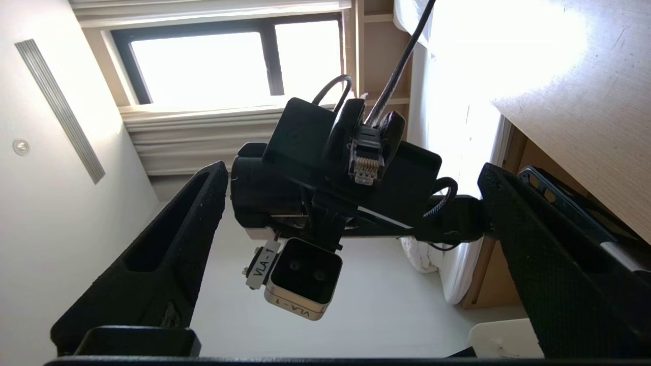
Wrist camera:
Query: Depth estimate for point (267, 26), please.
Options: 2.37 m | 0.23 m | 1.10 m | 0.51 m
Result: 2.37 m
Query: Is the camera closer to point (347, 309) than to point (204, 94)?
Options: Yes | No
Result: Yes
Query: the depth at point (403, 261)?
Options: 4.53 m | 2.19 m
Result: 2.19 m
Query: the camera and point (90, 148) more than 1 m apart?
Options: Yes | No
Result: Yes
